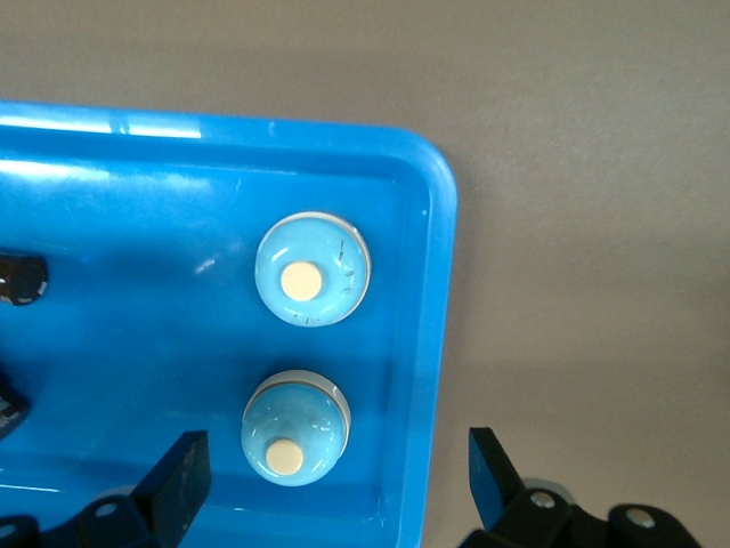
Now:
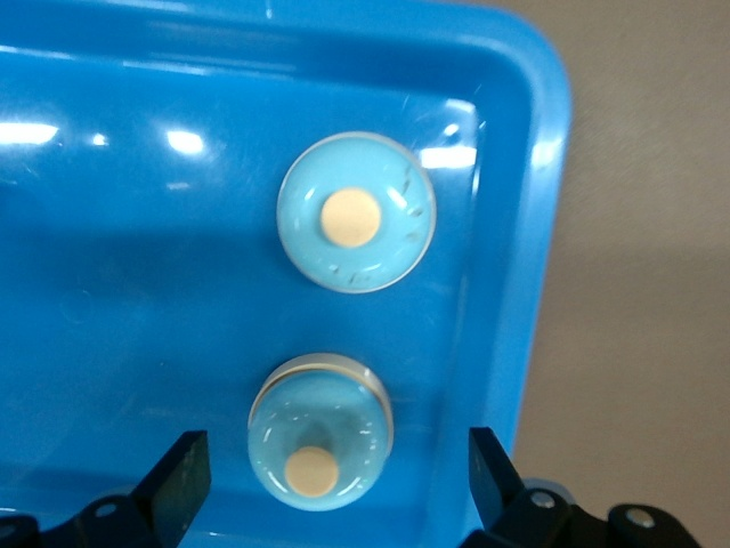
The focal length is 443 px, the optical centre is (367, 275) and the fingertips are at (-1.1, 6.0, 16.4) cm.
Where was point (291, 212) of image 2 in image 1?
[263, 275]
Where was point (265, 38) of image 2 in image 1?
[249, 152]
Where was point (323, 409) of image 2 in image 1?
[292, 412]
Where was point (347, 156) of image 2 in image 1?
[300, 236]
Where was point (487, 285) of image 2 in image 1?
[409, 319]
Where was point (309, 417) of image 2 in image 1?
[282, 418]
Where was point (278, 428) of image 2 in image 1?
[261, 426]
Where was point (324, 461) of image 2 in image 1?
[293, 450]
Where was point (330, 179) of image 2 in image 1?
[288, 254]
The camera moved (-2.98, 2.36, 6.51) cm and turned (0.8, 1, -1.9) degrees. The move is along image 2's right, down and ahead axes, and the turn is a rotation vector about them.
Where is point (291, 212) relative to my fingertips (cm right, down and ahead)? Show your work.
Match in image 1: (263, 275)
Lens distortion: small
Without the rotation = (263, 275) rotated by (-0.8, -1, 1.9) degrees = (255, 278)
Shift in y = 278 - 212 = 66 px
Pixels from centre = 278 - 275 = 3 px
Depth = (focal length * move down - pixels from centre * move ahead) / shift = (443 * 2.36 - 3 * 6.51) / 66 = (1045.48 - 19.53) / 66 = 1025.95 / 66 = 15.5 cm
Right of the camera = (x - centre x) * depth / focal length = (291 - 367) * 15.5 / 443 = -2.7 cm
Down from the camera = (y - centre y) * depth / focal length = (212 - 275) * 15.5 / 443 = -2.2 cm
From the fingertips = (right, down, depth) - fingertips = (-2.7, -2.2, 15.5) - (-1.1, 6.0, 16.4) = (-1.6, -8.2, -0.9) cm
Between the fingers? no
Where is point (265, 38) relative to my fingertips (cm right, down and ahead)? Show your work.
Match in image 1: (249, 152)
Lens distortion: small
Without the rotation = (249, 152) rotated by (-0.8, -1, 1.9) degrees = (245, 154)
Shift in y = 154 - 38 = 116 px
Pixels from centre = 154 - 275 = -121 px
Depth = (focal length * move down - pixels from centre * move ahead) / shift = (443 * 2.36 - (-121) * 6.51) / 116 = (1045.48 - (-787.71)) / 116 = 1833.19 / 116 = 15.8 cm
Right of the camera = (x - centre x) * depth / focal length = (265 - 367) * 15.8 / 443 = -3.6 cm
Down from the camera = (y - centre y) * depth / focal length = (38 - 275) * 15.8 / 443 = -8.5 cm
From the fingertips = (right, down, depth) - fingertips = (-3.6, -8.5, 15.8) - (-1.1, 6.0, 16.4) = (-2.5, -14.5, -0.6) cm
Between the fingers? no
